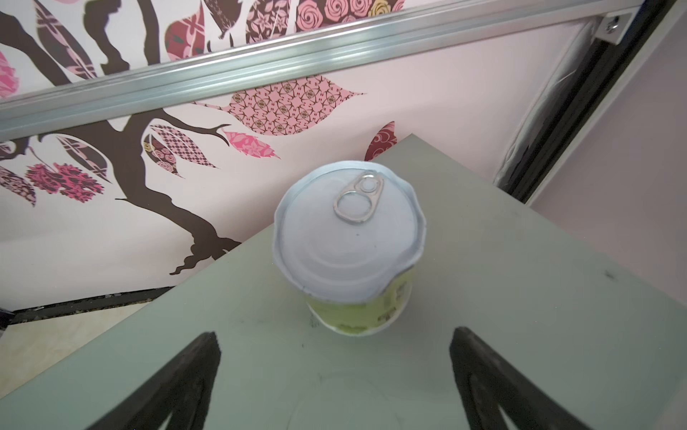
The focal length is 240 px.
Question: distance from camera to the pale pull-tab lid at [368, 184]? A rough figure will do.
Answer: 13 cm.

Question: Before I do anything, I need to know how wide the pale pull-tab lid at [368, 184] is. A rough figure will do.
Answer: 2 cm.

